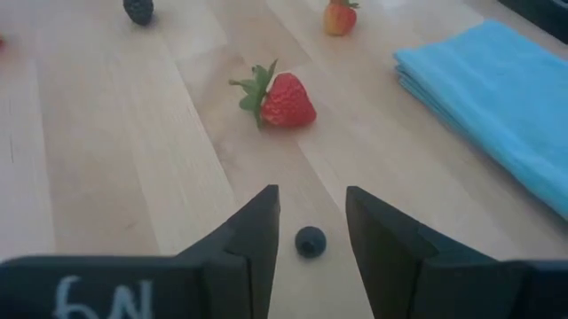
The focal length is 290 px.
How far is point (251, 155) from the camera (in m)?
0.173
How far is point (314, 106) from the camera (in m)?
0.192
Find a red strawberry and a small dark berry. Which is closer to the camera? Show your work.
Red strawberry: at (280, 100), depth ≈ 16.1 cm
Small dark berry: at (310, 241), depth ≈ 14.0 cm
Comparison: 14.0 < 16.1
Closer: small dark berry
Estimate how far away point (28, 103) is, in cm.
19.0
